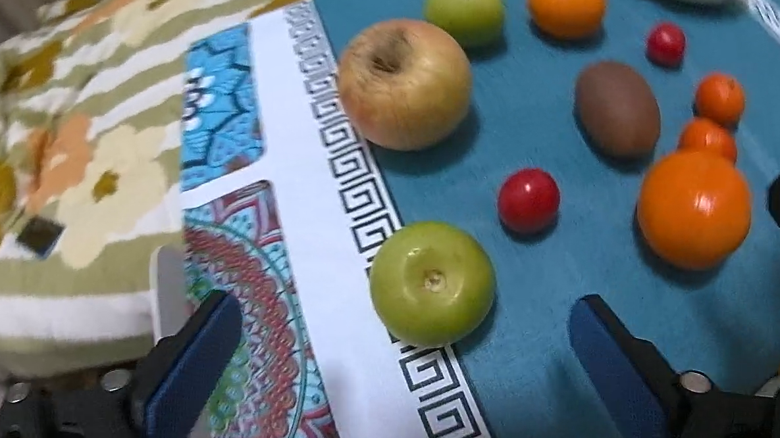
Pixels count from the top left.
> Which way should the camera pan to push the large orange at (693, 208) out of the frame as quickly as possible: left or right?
left
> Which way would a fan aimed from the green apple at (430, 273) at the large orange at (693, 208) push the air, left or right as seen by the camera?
right
